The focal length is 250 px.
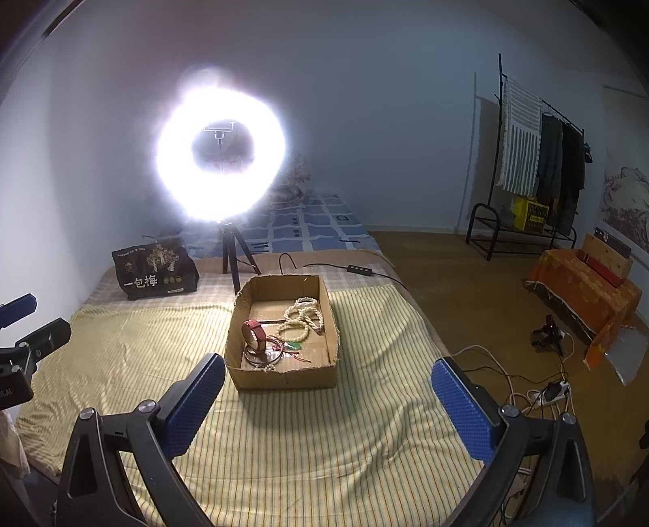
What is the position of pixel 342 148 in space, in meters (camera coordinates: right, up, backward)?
(0.125, 0.959, -1.605)

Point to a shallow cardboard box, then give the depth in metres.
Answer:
[284,375], 0.327 metres

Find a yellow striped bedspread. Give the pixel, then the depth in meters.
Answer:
[325, 438], 0.295 meters

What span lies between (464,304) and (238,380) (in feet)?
3.85

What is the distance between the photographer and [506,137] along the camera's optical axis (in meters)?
1.24

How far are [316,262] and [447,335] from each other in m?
0.66

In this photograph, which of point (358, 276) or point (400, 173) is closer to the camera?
point (358, 276)

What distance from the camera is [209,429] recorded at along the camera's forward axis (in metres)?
0.29

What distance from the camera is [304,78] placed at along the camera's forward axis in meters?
1.28

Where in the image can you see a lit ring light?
(221,152)

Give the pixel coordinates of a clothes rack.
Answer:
(540, 162)

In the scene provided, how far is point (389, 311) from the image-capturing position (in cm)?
53.2

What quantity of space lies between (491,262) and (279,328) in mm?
1741

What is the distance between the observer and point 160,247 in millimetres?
519

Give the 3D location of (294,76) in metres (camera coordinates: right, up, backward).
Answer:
(-0.214, 1.404, -1.269)

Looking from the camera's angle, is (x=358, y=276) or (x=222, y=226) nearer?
(x=222, y=226)

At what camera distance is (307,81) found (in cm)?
130.1

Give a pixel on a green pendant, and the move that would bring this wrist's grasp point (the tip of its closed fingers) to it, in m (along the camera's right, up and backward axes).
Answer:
[293,345], offset (-0.059, -0.079, -0.310)

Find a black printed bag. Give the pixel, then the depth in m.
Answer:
(156,274), 0.543 m

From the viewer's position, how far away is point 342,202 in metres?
1.50

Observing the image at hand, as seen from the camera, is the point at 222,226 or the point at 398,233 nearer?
the point at 222,226

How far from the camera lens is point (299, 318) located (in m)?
0.49

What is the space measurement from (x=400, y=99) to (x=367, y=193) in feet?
2.65
